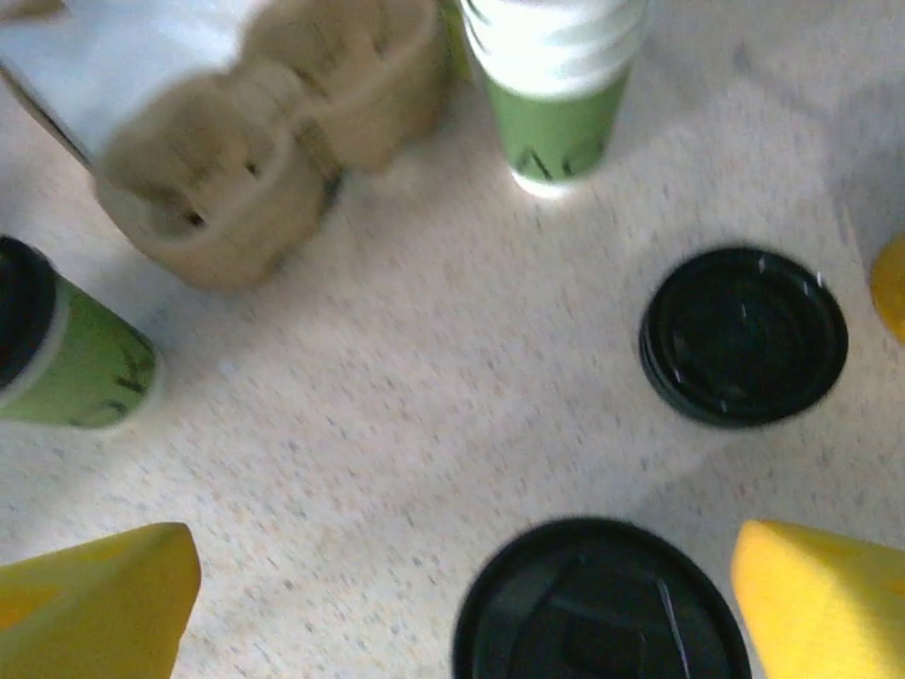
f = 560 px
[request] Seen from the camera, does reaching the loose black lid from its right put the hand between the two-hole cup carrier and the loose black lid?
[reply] no
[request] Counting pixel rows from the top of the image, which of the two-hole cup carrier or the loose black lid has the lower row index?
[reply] the two-hole cup carrier
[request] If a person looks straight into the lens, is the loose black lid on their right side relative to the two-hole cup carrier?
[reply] no
